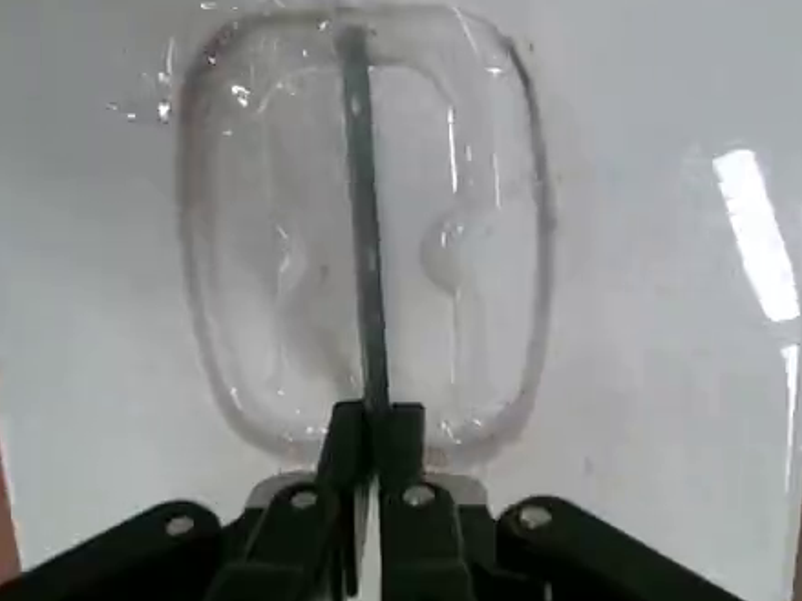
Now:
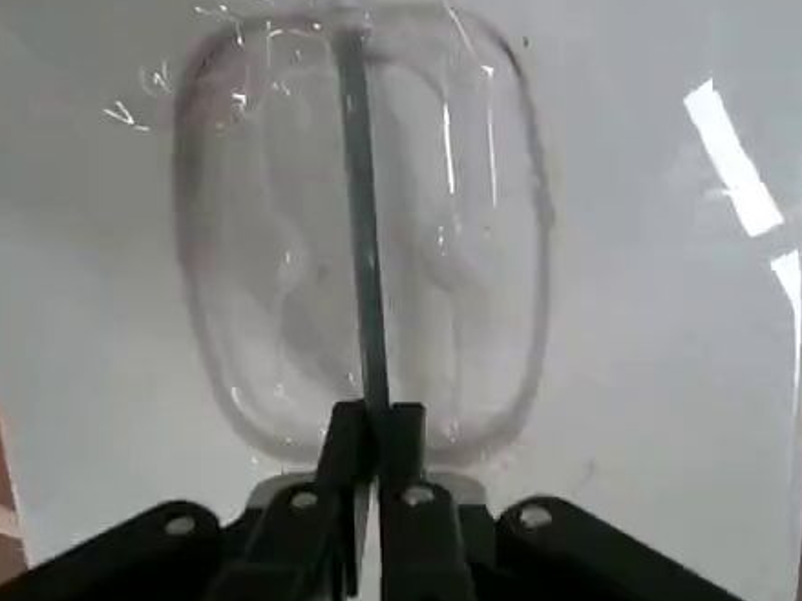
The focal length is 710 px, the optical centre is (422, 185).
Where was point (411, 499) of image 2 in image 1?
on the gripper
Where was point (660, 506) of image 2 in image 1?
out of view
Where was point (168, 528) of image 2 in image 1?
on the gripper
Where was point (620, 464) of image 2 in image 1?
out of view
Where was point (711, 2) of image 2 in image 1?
out of view
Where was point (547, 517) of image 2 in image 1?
on the gripper
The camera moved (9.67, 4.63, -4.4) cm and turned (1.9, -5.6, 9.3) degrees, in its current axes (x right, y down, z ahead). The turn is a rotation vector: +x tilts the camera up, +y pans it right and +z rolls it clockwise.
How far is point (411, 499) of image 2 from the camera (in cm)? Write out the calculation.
Same point in image 1: it moves with the camera, so can't triangulate
Depth by eye ~ 10.5 cm
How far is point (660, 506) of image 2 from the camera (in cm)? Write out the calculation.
Same point in image 1: out of view, so can't triangulate
Depth by eye ~ 18.5 cm
